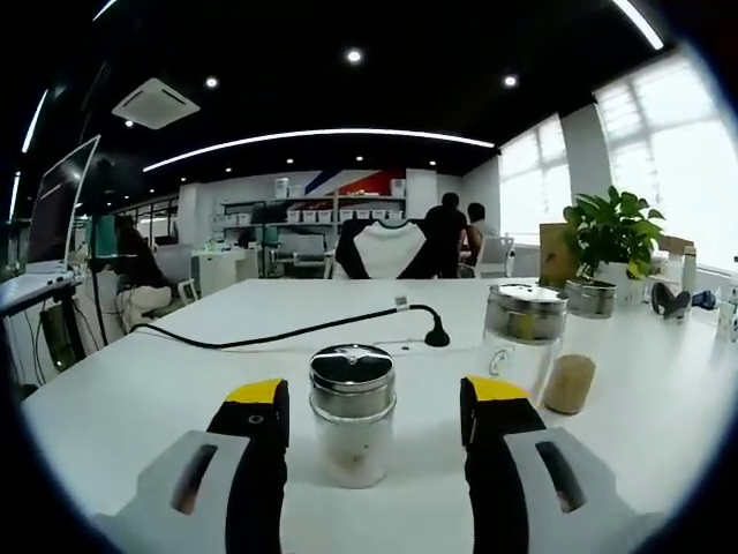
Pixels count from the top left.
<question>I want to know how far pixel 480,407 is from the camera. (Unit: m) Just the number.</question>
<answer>0.07</answer>
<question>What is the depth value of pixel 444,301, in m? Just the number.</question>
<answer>0.60</answer>
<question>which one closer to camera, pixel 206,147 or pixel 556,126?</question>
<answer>pixel 556,126</answer>
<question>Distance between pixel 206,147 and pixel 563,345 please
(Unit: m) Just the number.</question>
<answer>5.02</answer>
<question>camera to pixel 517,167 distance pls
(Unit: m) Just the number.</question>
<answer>3.08</answer>
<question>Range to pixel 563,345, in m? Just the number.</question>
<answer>0.16</answer>
